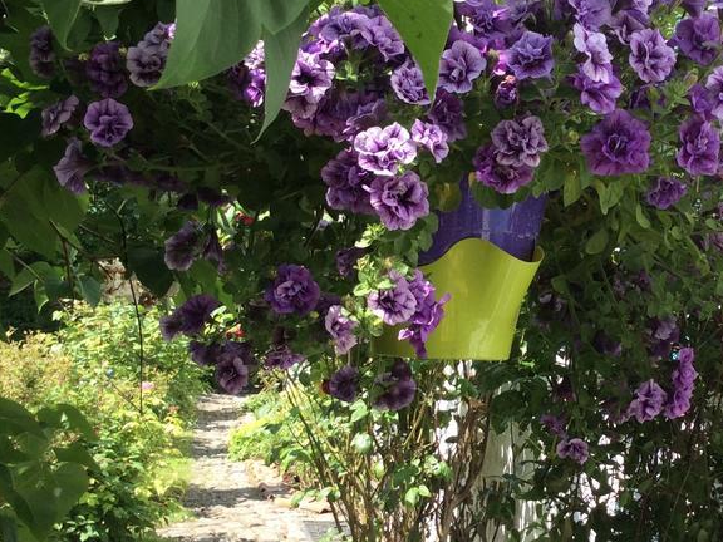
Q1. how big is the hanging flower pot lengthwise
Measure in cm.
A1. 22 centimetres

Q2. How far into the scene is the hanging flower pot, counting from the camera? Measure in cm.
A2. 205 centimetres

